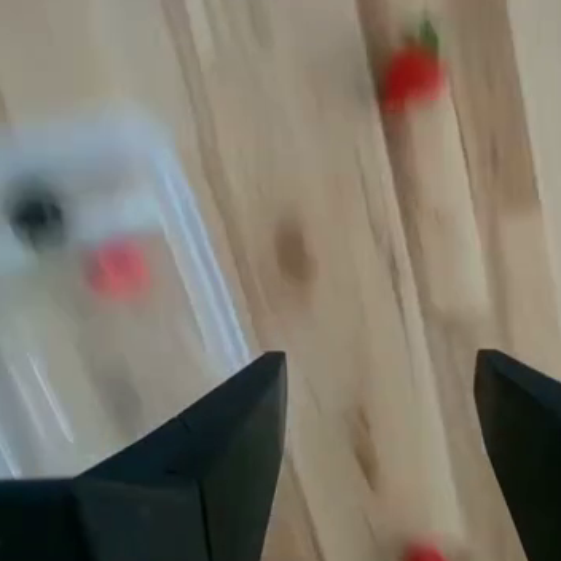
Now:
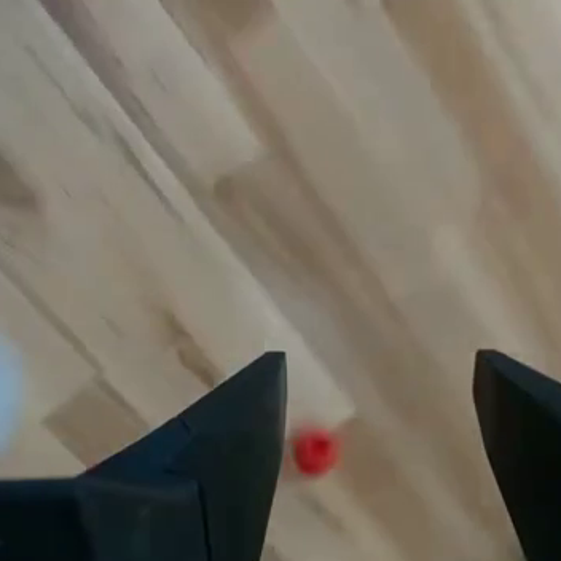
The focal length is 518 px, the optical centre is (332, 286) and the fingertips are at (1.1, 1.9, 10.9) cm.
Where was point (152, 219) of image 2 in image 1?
[386, 327]
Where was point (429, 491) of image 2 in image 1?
out of view
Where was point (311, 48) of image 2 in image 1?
[553, 245]
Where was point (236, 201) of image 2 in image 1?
[452, 337]
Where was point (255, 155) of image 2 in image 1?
[482, 307]
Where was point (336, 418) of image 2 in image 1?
[449, 542]
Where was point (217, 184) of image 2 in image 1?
[447, 321]
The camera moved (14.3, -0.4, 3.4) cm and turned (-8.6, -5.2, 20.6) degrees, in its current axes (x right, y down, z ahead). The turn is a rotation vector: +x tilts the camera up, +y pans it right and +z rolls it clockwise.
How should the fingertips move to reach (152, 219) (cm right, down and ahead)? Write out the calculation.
Same point in image 1: (386, 327)
Lens distortion: small
With the camera's turn undone = (386, 327) rotated by (8.6, 5.2, -20.6) degrees = (431, 220)
Shift in x = 431 - 152 = 279 px
Pixels from centre = 431 - 332 = 99 px
Depth = (focal length * move right - pixels from centre * move ahead) / shift = (518 * 14.3 - 99 * 3.4) / 279 = (7407.4 - 336.6) / 279 = 7070.8 / 279 = 25.3 cm
Right of the camera = (x - centre x) * depth / focal length = (152 - 332) * 25.3 / 518 = -8.8 cm
Down from the camera = (y - centre y) * depth / focal length = (219 - 286) * 25.3 / 518 = -3.3 cm
Offset = (right, down, depth) - fingertips = (-8.8, -3.3, 25.3) - (1.1, 1.9, 10.9) = (-9.9, -5.2, 14.4) cm
Is that point where the fingertips would close? no
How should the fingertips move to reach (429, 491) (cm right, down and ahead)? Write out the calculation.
Same point in image 1: out of view, so can't triangulate
Depth by eye ≈ 32.3 cm
Right of the camera = (x - centre x) * depth / focal length = (429 - 332) * 32.3 / 518 = 6.0 cm
Down from the camera = (y - centre y) * depth / focal length = (491 - 286) * 32.3 / 518 = 12.8 cm
Offset = (right, down, depth) - fingertips = (6.0, 12.8, 32.3) - (1.1, 1.9, 10.9) = (4.9, 10.9, 21.4) cm
Is that point where the fingertips would close? no
